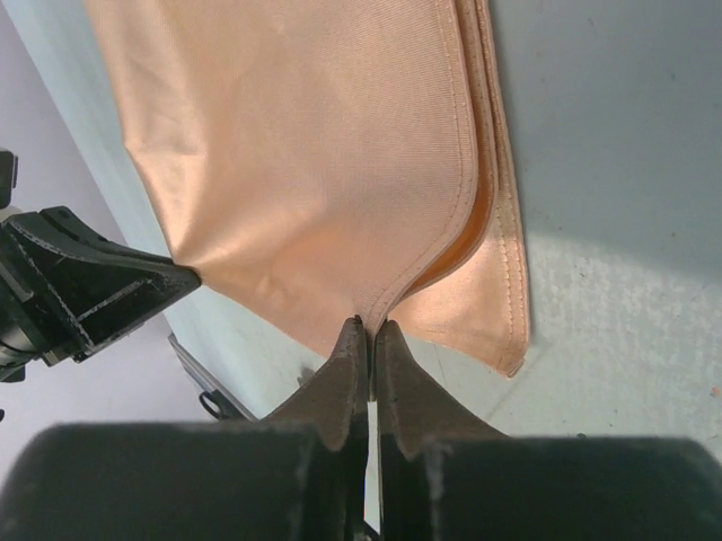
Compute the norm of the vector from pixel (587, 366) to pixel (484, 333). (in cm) They're about 3.7 centimetres apart.
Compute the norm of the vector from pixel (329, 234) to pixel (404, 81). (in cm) They're about 8.0 centimetres apart.
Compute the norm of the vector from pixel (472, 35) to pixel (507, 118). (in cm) They're about 2.2 centimetres apart.
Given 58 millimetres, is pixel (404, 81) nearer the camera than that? Nope.
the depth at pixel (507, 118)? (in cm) Close to 12.4 centimetres.
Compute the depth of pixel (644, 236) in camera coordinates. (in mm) About 110 millimetres.
